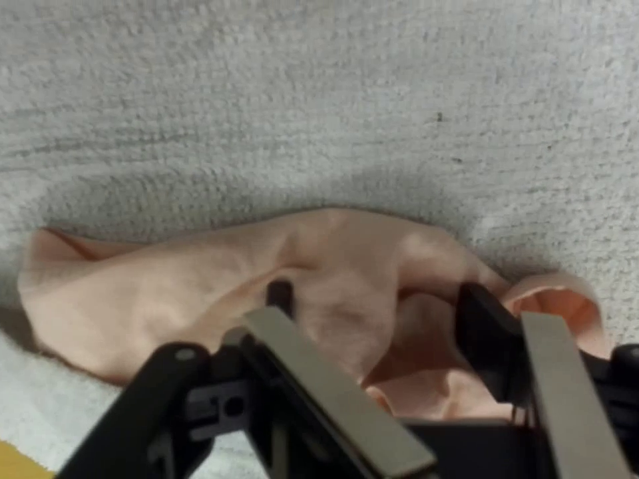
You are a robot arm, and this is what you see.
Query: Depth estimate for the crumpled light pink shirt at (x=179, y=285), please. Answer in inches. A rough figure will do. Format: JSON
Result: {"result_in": 6}
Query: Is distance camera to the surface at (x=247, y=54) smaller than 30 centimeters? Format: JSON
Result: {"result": true}
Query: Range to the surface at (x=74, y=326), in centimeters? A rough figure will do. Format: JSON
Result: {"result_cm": 17}
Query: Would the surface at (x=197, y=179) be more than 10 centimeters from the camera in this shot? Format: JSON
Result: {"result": true}
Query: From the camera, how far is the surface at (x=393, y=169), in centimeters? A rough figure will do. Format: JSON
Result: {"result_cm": 16}
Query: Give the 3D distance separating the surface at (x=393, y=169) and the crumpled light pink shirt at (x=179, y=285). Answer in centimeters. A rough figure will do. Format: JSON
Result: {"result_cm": 8}
